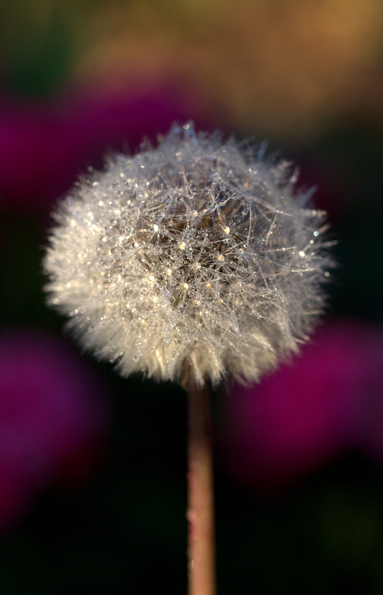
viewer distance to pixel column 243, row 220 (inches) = 5
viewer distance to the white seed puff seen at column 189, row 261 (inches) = 4
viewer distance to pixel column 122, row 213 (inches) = 5
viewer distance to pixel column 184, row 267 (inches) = 4
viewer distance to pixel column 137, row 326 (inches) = 5
